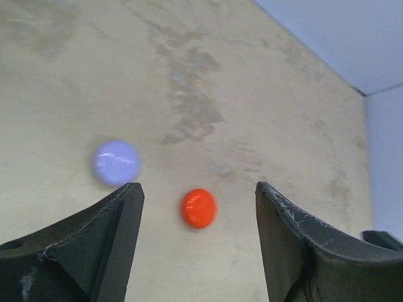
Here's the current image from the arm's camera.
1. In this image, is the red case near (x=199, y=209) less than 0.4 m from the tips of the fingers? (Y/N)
Y
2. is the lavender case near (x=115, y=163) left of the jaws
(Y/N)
Y
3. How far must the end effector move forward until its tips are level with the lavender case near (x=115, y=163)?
Roughly 0.108 m ahead of the tips.
